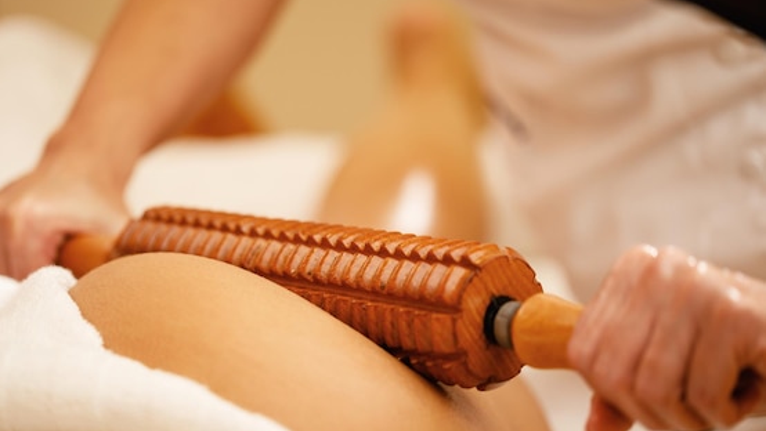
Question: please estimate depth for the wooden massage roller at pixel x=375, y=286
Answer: Depth: 793 millimetres.

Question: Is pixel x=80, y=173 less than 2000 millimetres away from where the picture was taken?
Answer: yep

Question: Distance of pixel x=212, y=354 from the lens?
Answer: Its depth is about 756 millimetres.

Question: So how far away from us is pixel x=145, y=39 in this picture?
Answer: The camera is 1166 millimetres from pixel x=145, y=39.

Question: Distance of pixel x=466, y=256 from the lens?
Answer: 768 millimetres.

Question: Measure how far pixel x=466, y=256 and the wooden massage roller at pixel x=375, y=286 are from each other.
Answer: ~55 millimetres

